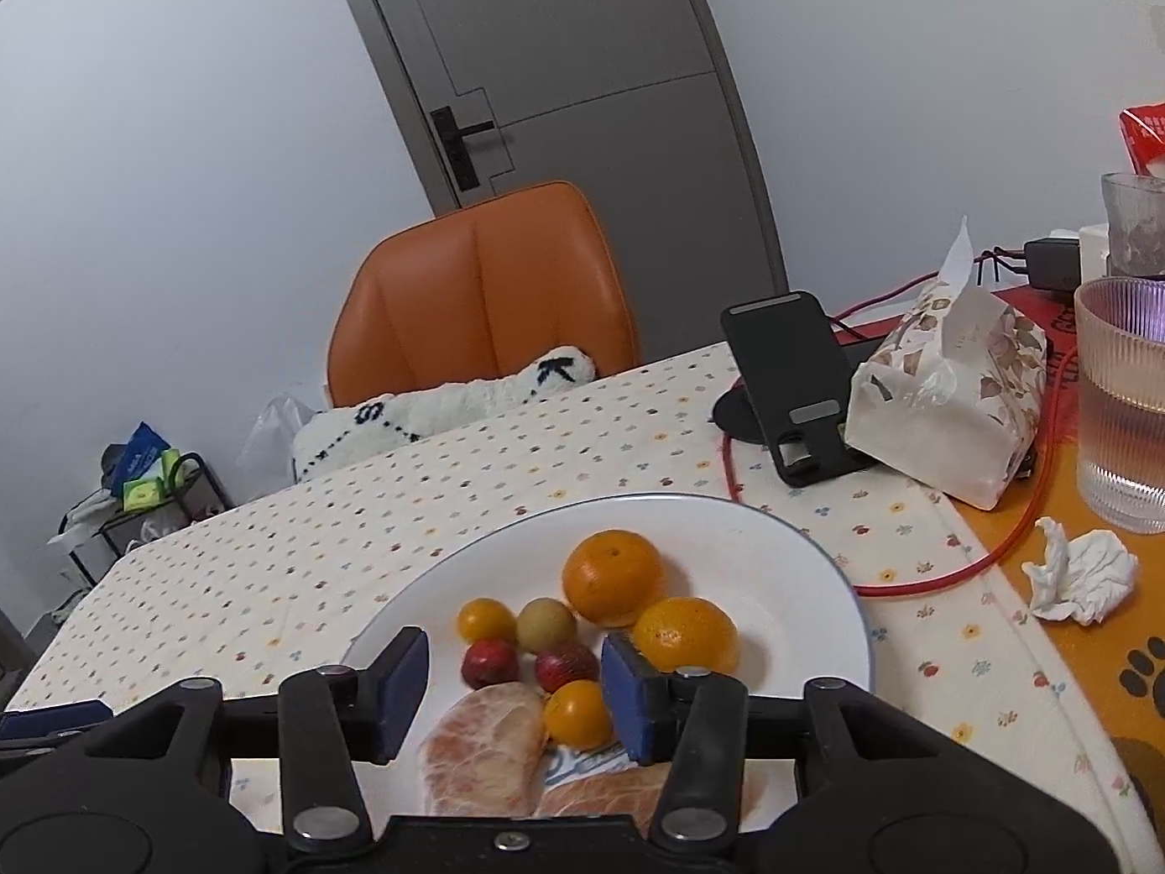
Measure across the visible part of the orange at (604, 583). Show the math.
Physical size ≈ 4.1 cm
Endpoints: (576, 610), (650, 542)
Size in pixels = √((650 − 576)² + (610 − 542)²) = 100 px
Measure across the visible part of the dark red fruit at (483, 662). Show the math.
Physical size ≈ 2.4 cm
Endpoints: (461, 668), (517, 655)
Size in pixels = √((517 − 461)² + (668 − 655)²) = 57 px
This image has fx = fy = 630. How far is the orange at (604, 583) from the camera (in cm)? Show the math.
Depth = focal length × physical size ÷ size in pixels = 630 × 4.1 ÷ 100 = 25.8 cm
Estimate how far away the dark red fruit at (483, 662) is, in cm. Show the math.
Depth = focal length × physical size ÷ size in pixels = 630 × 2.4 ÷ 57 = 26.5 cm
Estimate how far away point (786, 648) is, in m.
0.207
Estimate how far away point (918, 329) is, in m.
0.259
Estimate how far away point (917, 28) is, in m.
0.579
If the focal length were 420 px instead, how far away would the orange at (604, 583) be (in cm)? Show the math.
Depth = focal length × physical size ÷ size in pixels = 420 × 4.1 ÷ 100 = 17.2 cm
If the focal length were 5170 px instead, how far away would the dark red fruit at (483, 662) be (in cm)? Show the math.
Depth = focal length × physical size ÷ size in pixels = 5170 × 2.4 ÷ 57 = 217.7 cm
